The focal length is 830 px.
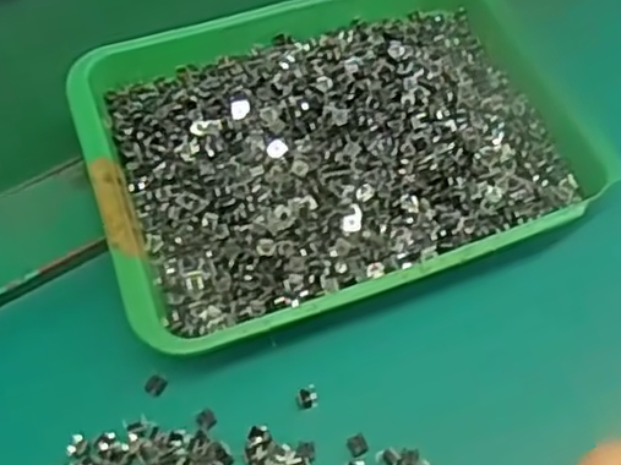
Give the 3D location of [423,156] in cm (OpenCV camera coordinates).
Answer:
(5.0, -3.4, 36.3)

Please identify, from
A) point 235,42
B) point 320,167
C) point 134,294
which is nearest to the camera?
point 134,294

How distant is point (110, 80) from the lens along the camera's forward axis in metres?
0.404

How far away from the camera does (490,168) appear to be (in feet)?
1.185

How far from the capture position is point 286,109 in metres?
0.380

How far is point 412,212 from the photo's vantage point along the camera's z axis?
35.3 centimetres

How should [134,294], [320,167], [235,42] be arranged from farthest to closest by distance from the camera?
[235,42] > [320,167] > [134,294]

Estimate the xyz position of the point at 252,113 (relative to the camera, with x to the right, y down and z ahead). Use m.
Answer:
(-0.026, -0.055, 0.379)

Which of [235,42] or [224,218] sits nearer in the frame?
[224,218]

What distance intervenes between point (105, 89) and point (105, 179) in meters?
0.068

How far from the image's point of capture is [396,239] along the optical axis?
34.6 cm

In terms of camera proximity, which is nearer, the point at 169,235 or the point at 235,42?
the point at 169,235

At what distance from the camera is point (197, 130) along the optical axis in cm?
37.0

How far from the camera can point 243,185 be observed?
13.83 inches

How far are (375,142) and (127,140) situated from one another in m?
0.113

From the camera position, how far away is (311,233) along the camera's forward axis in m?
0.344

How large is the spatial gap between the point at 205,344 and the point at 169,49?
6.47 inches

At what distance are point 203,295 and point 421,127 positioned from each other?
0.123m

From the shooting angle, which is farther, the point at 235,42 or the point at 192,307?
the point at 235,42

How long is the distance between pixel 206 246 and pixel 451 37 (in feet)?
0.562

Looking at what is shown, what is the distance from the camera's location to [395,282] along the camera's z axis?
33.1cm

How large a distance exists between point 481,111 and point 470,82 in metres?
0.021

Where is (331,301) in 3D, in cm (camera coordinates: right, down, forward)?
(0.8, 2.7, 32.6)
